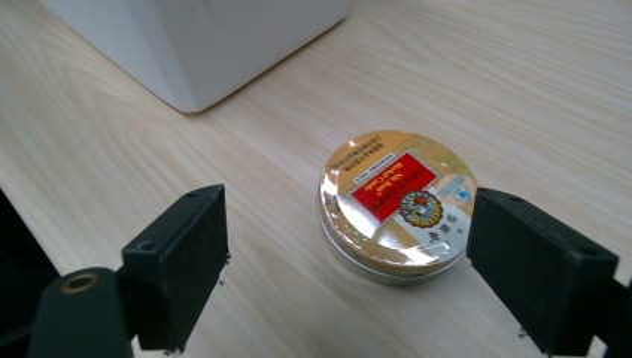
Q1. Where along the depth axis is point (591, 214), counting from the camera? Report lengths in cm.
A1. 16.2

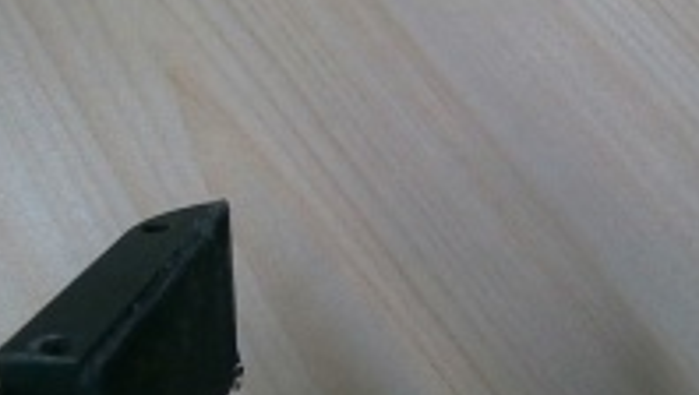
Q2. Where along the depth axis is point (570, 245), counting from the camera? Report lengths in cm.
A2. 12.9

